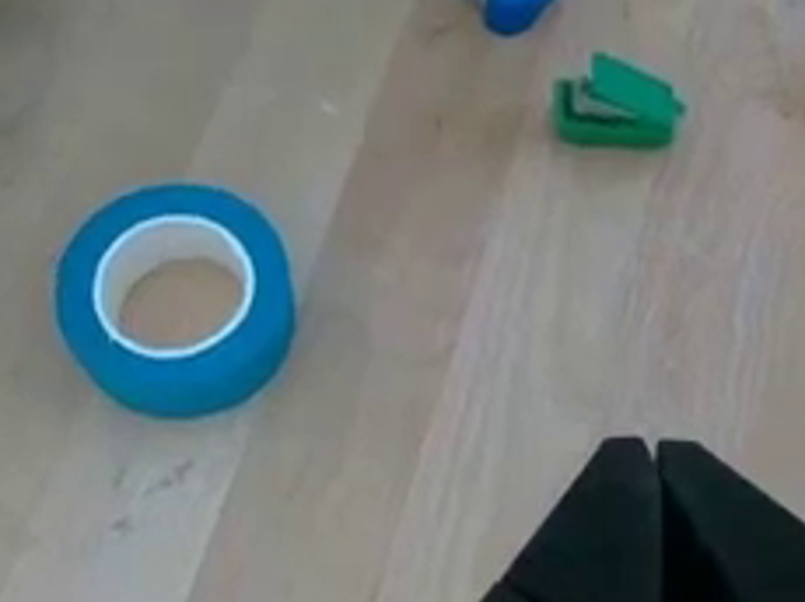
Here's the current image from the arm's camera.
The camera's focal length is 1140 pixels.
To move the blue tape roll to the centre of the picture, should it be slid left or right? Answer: right
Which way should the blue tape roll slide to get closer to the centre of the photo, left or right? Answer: right
